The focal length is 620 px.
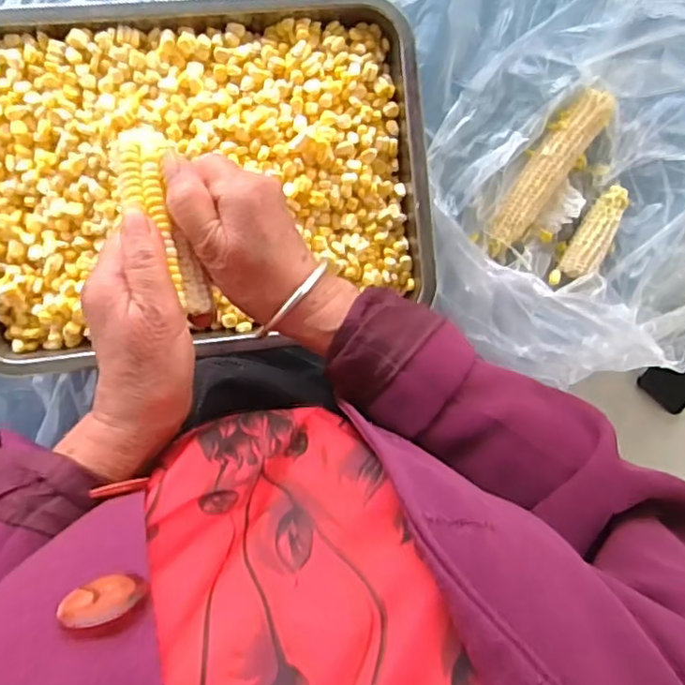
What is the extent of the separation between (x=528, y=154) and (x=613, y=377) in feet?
1.543

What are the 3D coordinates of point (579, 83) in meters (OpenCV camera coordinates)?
(0.203, -0.221, 0.500)

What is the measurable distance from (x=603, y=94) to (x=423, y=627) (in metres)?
0.467

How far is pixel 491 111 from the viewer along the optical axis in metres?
0.500

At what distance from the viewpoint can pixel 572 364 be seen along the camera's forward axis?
1.634 feet

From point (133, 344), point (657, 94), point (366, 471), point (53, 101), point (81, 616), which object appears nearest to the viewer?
point (81, 616)

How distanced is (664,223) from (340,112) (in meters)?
0.314

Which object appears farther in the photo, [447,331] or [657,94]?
[657,94]

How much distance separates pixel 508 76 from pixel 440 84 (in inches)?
2.30

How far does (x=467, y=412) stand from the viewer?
1.167ft

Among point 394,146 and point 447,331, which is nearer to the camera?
point 447,331

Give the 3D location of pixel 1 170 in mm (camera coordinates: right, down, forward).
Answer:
(-248, -127, 464)

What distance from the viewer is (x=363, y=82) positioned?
1.524 ft

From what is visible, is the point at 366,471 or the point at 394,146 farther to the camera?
the point at 394,146

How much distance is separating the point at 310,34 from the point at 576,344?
31.7 cm

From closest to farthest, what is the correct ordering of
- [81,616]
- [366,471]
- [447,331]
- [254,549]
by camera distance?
[81,616]
[254,549]
[366,471]
[447,331]

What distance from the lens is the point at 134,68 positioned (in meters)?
0.453

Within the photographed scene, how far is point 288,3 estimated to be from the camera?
445 mm

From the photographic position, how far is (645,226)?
21.51 inches

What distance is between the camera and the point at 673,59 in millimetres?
495

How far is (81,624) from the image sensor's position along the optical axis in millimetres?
211

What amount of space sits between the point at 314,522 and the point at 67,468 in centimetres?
14.1

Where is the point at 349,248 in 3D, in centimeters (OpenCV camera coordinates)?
(0.7, -7.4, 48.1)
